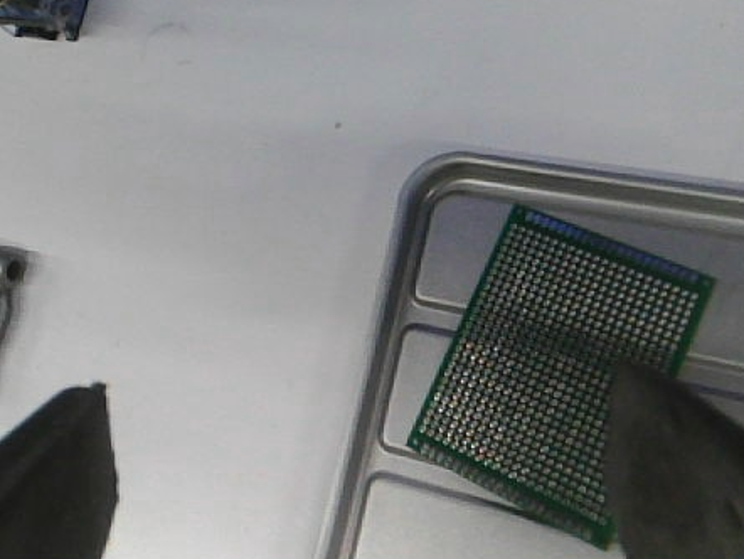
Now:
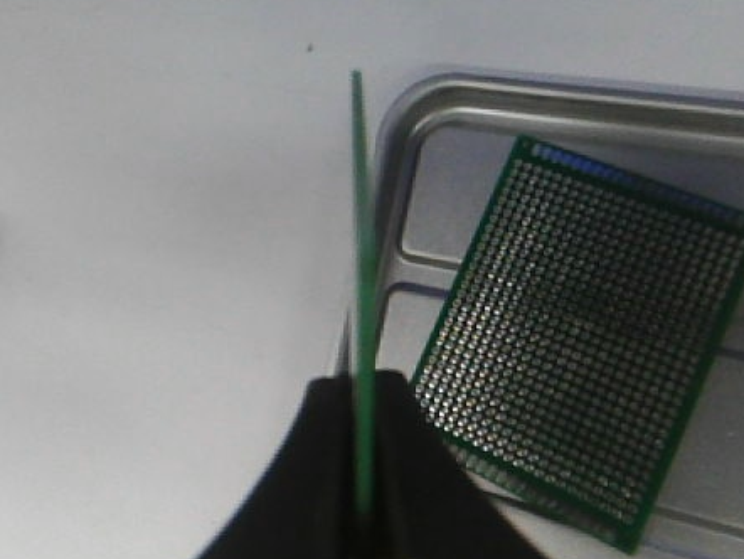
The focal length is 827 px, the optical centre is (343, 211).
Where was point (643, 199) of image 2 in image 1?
[615, 259]
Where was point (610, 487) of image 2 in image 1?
[588, 494]
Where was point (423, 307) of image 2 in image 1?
[433, 344]
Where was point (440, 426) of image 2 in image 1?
[447, 445]
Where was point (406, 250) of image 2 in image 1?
[419, 296]
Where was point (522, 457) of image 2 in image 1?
[516, 470]
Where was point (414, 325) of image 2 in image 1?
[426, 359]
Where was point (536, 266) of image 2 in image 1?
[528, 312]
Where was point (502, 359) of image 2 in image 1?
[499, 388]
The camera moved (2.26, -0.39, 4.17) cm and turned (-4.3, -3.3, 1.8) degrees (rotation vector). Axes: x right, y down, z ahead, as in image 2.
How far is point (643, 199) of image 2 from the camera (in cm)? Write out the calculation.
In image 1: (615, 259)
Lens distortion: small
With the camera's turn undone = (615, 259) rotated by (4.3, 3.3, -1.8) degrees = (669, 188)
Shift in x = 669 - 643 = 26 px
Pixels from centre = 669 - 343 = 326 px
Depth = (focal length * move right - pixels from centre * move ahead) / shift = (827 * 2.26 - 326 * 4.17) / 26 = (1869.02 - 1359.42) / 26 = 509.6 / 26 = 19.6 cm
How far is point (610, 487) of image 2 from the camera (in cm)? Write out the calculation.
In image 1: (588, 494)
Lens distortion: small
With the camera's turn undone = (588, 494) rotated by (4.3, 3.3, -1.8) degrees = (642, 422)
Shift in y = 422 - 487 = -65 px
Pixels from centre = 422 - 211 = 211 px
Depth = (focal length * move down - pixels from centre * move ahead) / shift = (827 * (-0.39) - 211 * 4.17) / (-65) = (-322.53 - 879.87) / (-65) = -1202.4 / (-65) = 18.5 cm
